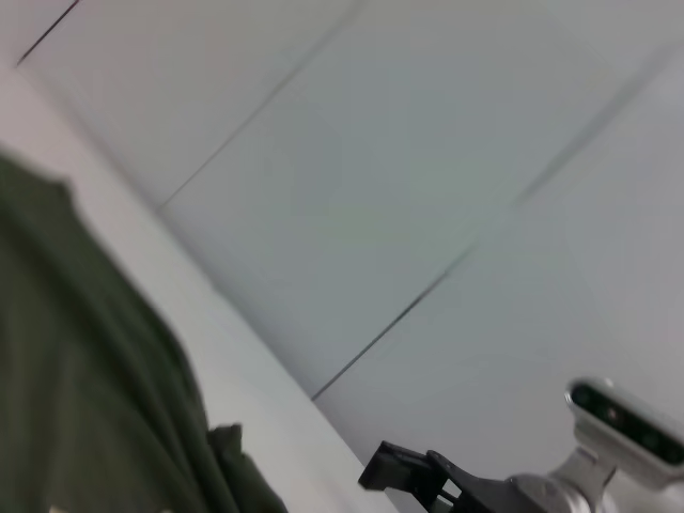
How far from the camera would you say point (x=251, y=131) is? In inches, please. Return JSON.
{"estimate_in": 38.6}
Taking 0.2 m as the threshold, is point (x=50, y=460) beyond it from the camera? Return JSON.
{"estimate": true}
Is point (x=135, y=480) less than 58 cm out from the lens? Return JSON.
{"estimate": true}
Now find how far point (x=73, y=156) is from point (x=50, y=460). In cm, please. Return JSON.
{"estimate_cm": 75.6}
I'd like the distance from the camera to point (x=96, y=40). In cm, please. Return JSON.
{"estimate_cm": 107.9}
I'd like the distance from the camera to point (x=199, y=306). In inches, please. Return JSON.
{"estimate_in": 33.2}
